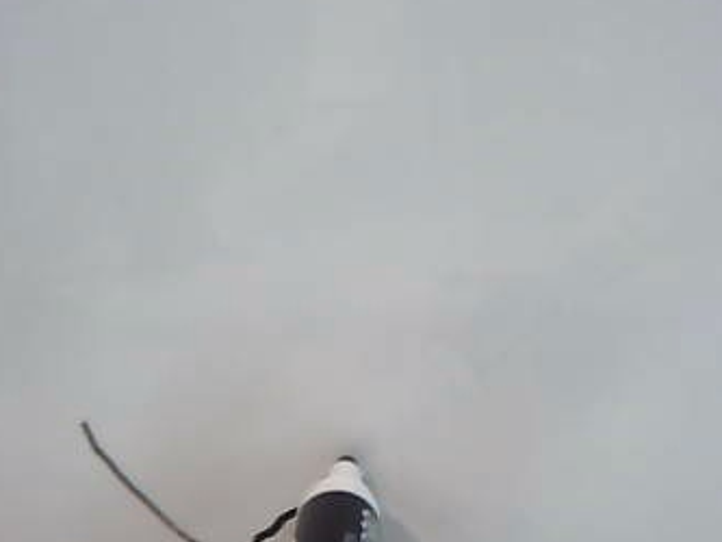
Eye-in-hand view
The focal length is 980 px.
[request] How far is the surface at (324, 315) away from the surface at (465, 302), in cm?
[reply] approximately 2.9 cm
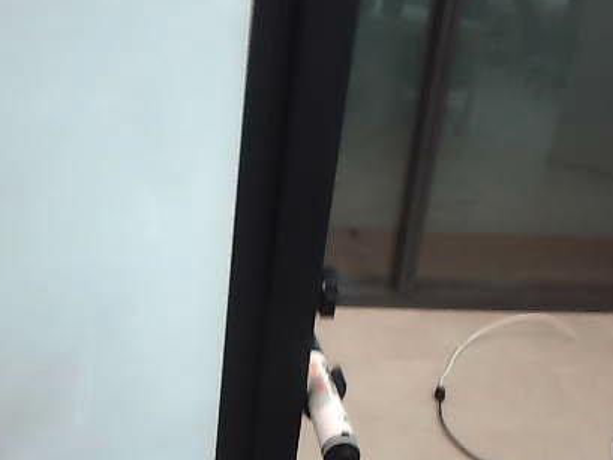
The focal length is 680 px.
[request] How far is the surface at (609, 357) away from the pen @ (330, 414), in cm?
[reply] approximately 205.9 cm
